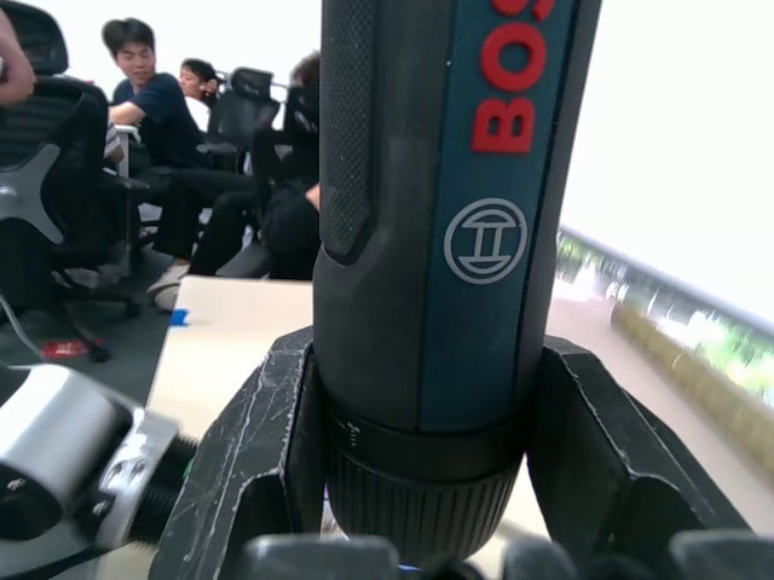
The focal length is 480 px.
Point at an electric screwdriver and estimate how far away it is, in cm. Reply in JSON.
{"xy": [450, 99], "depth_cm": 5.6}
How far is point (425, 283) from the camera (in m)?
0.061
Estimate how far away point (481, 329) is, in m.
0.065
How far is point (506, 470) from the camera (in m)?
0.079
